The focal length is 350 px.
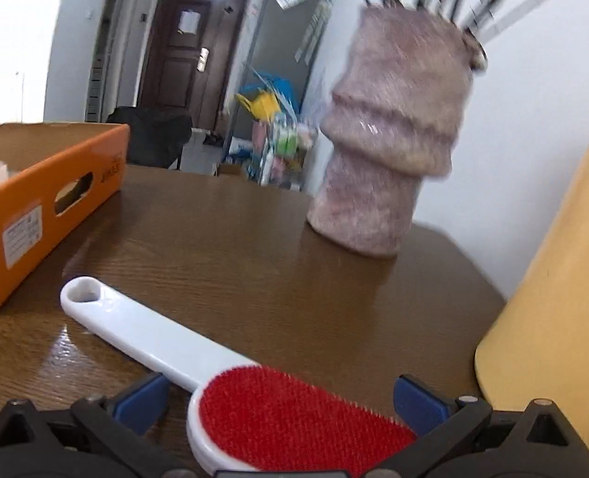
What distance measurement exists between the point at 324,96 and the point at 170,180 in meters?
1.751

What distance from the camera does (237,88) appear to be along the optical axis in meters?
2.614

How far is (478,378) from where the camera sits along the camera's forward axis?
0.206 meters

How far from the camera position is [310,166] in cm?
187.5

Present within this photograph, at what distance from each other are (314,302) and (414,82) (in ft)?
0.648

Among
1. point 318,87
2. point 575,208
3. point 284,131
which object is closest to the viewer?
point 575,208

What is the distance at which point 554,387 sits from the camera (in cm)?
14.5

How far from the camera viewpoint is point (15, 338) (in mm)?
137

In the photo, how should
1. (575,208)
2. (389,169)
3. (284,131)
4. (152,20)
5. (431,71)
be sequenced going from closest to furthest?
(575,208) < (431,71) < (389,169) < (284,131) < (152,20)

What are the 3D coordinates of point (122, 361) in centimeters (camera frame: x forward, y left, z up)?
(14.5, 8.3, -5.6)

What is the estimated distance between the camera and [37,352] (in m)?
0.136

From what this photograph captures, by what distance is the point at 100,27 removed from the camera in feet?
8.267

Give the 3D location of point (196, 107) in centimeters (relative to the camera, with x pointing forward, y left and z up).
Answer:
(417.5, 123.8, 175.8)

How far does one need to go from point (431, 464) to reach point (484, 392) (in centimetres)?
18.4

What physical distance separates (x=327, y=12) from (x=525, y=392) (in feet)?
9.541

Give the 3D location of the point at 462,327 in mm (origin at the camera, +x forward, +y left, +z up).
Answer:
(268, -146, -71)

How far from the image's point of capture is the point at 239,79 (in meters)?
2.606

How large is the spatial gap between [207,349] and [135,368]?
0.128 feet

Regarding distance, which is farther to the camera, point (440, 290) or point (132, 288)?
point (440, 290)

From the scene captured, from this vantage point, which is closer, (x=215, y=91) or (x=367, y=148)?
(x=367, y=148)

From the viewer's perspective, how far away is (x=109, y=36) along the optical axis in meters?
2.837

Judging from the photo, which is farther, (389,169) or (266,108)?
(266,108)

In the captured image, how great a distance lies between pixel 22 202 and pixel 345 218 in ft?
0.886
